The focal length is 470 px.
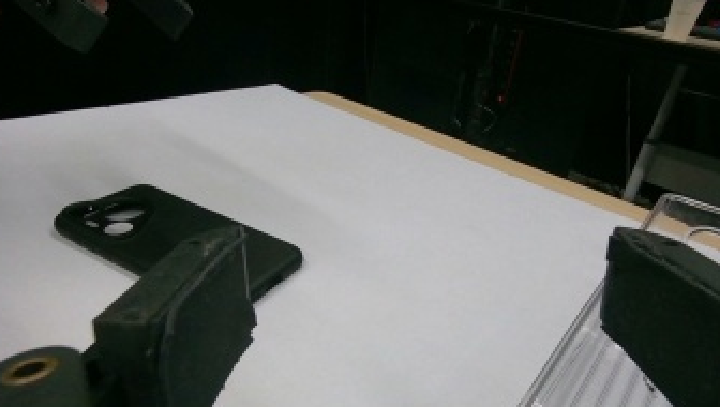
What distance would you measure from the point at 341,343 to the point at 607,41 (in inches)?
41.21

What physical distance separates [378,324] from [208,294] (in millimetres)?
211

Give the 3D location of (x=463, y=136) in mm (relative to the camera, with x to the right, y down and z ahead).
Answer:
(462, -296, 2043)

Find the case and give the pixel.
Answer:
(174, 232)

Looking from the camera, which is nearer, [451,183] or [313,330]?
[313,330]

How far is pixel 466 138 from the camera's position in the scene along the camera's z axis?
6.777ft

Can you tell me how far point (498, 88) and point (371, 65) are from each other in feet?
2.262

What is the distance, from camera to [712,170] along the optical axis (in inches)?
56.40

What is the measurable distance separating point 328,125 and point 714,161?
1471 millimetres

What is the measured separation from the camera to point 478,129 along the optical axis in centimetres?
211.9

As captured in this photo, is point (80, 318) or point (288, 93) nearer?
point (80, 318)

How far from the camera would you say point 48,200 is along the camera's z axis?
368mm

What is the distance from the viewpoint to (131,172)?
16.57 inches

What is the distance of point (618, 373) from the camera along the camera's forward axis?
0.250 meters

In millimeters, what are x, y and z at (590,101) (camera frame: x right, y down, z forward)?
(823, -363, 1622)

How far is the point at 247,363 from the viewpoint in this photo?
243 mm

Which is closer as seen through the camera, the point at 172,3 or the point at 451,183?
the point at 172,3

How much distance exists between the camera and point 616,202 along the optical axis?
50.1cm
